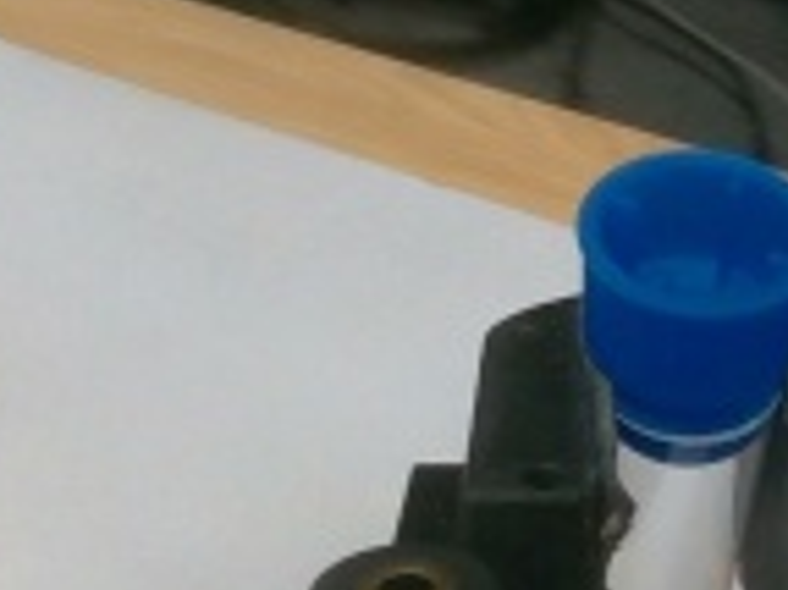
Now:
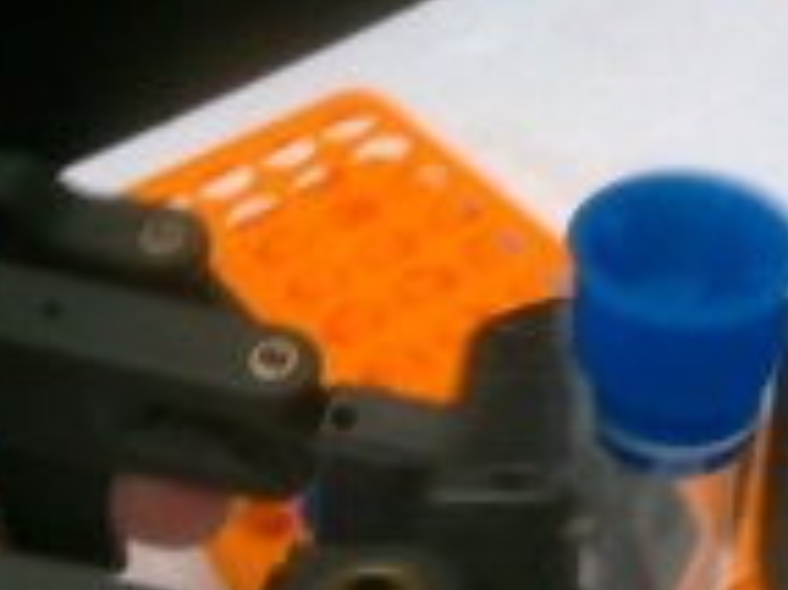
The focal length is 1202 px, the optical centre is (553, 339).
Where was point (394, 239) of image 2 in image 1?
out of view
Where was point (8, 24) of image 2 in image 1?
out of view
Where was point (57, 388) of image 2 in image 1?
out of view
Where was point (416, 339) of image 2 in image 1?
out of view
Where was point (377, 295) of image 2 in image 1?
out of view
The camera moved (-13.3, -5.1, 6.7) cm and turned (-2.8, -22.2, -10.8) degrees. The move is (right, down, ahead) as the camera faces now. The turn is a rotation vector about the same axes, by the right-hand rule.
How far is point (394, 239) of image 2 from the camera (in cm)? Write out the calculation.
In image 1: out of view, so can't triangulate
Depth ≈ 35.0 cm
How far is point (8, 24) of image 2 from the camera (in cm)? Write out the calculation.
In image 1: out of view, so can't triangulate
Depth ≈ 102.5 cm
